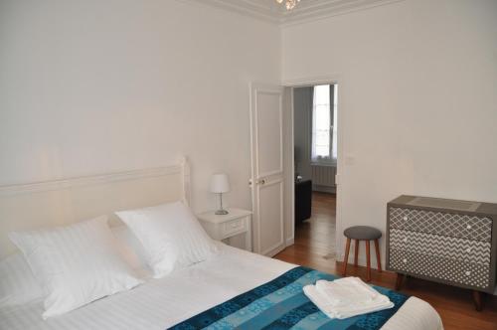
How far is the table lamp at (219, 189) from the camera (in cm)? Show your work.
Opposite edges: (219, 173), (219, 214)
True size ≈ 39.3 cm
Size in pixels = 214 − 173 = 41 px
Focal length ≈ 370 px
Depth = focal length × true size / size in pixels = 370 × 39.3 / 41 = 354.7 cm
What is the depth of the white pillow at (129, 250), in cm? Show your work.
Opposite edges: (119, 225), (145, 276)
True size ≈ 39.8 cm
Size in pixels = √((145 − 119)² + (276 − 225)²) = 57 px
Depth = focal length × true size / size in pixels = 370 × 39.8 / 57 = 258.4 cm
